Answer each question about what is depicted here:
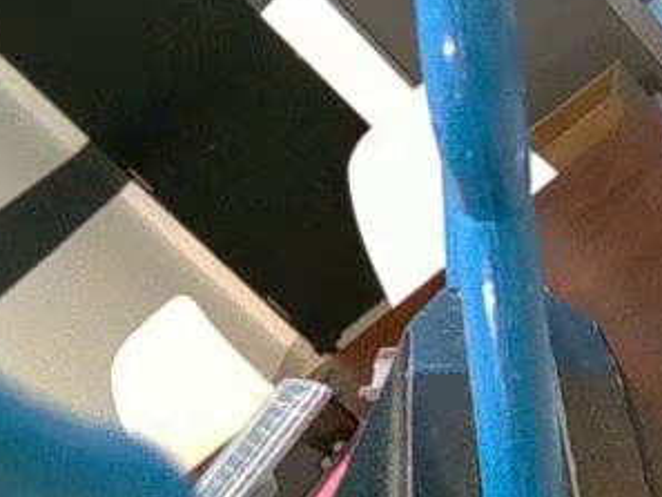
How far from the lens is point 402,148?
1232mm

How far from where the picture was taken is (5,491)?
7.1 centimetres

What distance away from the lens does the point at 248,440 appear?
1.977ft

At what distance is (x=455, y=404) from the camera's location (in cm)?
7.6

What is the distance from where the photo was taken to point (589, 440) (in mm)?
74

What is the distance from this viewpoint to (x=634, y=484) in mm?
71

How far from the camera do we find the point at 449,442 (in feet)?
0.241

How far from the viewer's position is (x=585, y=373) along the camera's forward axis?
0.264 feet

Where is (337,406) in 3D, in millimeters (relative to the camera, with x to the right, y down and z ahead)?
(5, 97, 573)

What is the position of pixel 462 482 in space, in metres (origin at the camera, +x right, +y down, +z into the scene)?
(0.010, 0.018, 0.071)

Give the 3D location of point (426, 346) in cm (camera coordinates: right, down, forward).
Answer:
(0.9, 0.9, 8.1)

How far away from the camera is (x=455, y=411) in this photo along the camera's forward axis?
0.247 ft
